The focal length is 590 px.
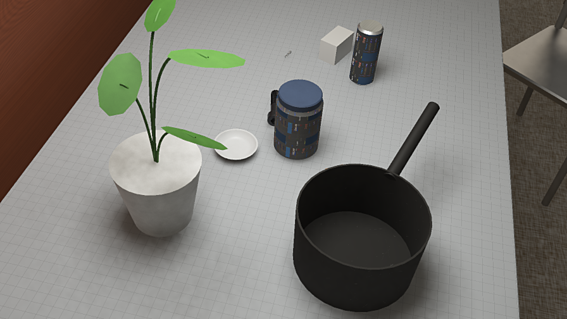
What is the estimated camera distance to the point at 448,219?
3.331ft

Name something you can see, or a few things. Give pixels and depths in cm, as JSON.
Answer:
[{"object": "block", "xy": [336, 45], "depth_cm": 127.8}, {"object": "jar", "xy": [298, 119], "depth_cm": 101.8}, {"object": "can", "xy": [366, 52], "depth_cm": 120.1}, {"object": "pot", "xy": [362, 230], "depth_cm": 98.2}]

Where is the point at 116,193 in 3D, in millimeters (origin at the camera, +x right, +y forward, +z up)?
(-287, 1015, -59)

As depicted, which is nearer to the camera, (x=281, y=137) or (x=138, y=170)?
(x=138, y=170)

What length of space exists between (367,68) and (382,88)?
0.205 ft

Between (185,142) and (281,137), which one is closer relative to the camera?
(185,142)

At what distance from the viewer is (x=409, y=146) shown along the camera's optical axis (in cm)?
95.5

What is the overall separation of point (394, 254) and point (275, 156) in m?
0.292

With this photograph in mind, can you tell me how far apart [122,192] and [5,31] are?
1.415ft

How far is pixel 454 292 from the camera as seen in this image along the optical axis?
35.92 inches

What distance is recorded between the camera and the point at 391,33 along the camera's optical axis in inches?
55.66

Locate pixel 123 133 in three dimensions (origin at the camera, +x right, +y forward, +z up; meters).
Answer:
(-0.304, 1.121, 0.049)

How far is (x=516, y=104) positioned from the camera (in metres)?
2.733

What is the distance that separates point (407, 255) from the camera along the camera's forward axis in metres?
0.952

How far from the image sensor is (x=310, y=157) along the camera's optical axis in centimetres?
110.3

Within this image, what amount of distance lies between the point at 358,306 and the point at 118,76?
0.473 meters

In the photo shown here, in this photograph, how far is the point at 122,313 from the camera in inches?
33.70

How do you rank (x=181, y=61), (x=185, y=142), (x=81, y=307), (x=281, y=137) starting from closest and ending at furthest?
(x=181, y=61)
(x=81, y=307)
(x=185, y=142)
(x=281, y=137)
